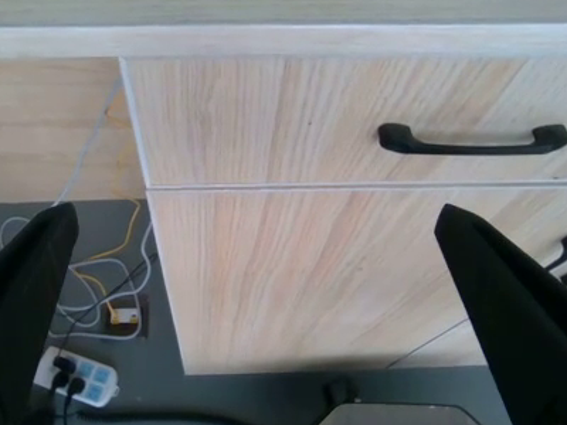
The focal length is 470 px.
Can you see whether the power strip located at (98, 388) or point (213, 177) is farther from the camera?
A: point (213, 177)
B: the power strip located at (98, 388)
B
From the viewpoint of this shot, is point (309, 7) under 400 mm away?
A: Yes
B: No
A
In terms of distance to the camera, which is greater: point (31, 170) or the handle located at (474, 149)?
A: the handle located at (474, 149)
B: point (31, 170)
B
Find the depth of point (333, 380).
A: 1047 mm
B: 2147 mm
A
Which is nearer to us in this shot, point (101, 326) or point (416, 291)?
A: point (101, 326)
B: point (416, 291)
B
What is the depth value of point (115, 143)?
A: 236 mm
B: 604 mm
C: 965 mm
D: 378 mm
C
